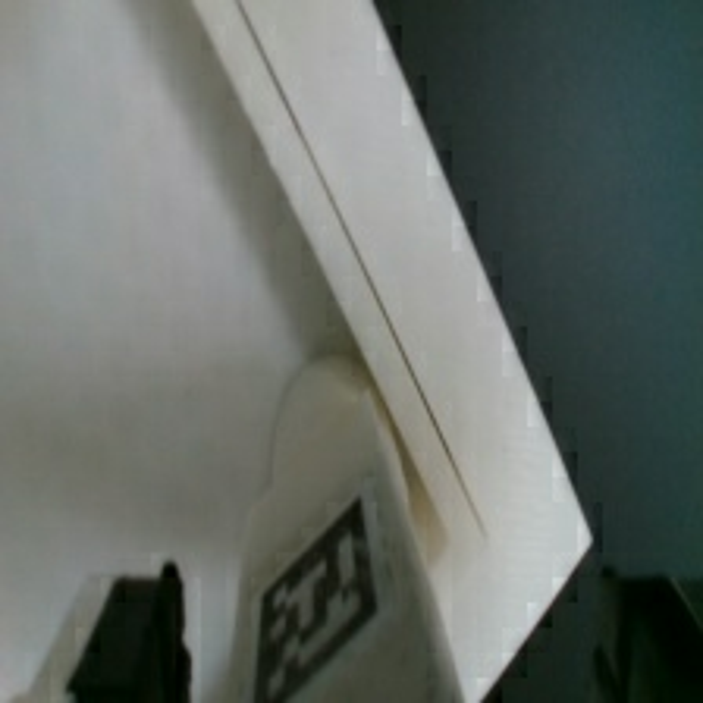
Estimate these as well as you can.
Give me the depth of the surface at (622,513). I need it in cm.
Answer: Seen from the camera, the surface at (622,513) lies at a depth of 15.6 cm.
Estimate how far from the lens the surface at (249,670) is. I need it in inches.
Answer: Measured from the camera, the surface at (249,670) is 3.0 in away.
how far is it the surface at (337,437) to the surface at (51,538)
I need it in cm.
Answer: The 3D distance between the surface at (337,437) and the surface at (51,538) comes to 8.6 cm.
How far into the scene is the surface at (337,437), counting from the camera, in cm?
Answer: From the lens, the surface at (337,437) is about 10.3 cm away.
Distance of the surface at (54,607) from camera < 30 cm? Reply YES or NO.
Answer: YES
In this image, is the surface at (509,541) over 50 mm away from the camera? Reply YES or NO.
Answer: YES
